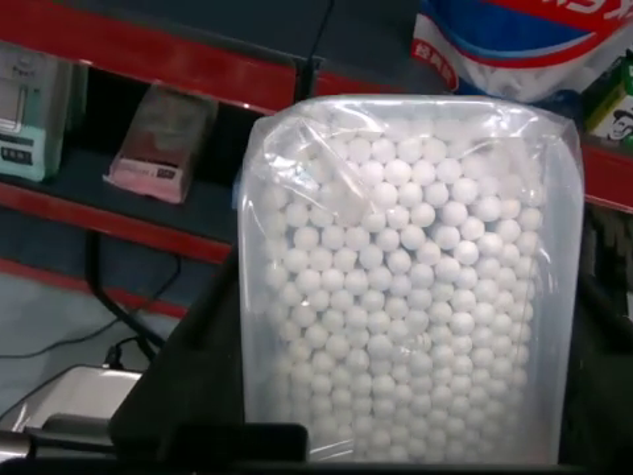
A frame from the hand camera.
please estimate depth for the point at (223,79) 31.2 centimeters.
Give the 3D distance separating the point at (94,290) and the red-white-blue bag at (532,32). 110.9 centimeters.
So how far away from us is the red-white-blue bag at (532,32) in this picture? 23.0 centimeters.
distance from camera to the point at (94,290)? 109.2 centimeters.
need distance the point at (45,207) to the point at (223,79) 58.0 centimeters.
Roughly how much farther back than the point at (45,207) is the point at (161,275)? 36.5 centimeters.
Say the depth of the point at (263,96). 31.4 centimeters.
